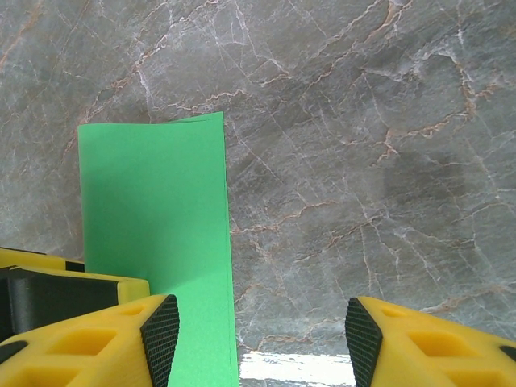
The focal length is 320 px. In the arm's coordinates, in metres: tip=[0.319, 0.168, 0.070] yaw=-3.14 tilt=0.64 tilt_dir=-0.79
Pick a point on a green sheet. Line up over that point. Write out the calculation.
Green sheet: pixel (155, 191)
Going straight down, the gripper lands at: (318, 267)
Gap right in the picture: about -0.094 m
Gap up in the picture: about 0.033 m
Picture right, in the arm's axes = (cos(yaw), sin(yaw)) = (cos(-3.14), sin(-3.14)) = (-1.000, -0.002)
Picture up, in the arm's axes = (-sin(yaw), cos(yaw)) = (0.002, -1.000)
Move = gap right * picture right + gap up * picture up = -0.094 * (-1.000, -0.002) + 0.033 * (0.002, -1.000) = (0.094, -0.033) m
Goal = tip + move = (0.319, 0.168) + (0.094, -0.033) = (0.413, 0.135) m
Length of the move = sqrt(0.094^2 + (-0.033)^2) = 0.100 m
Already lined up (within 0.02 m)? 0.100 >= 0.02, so no
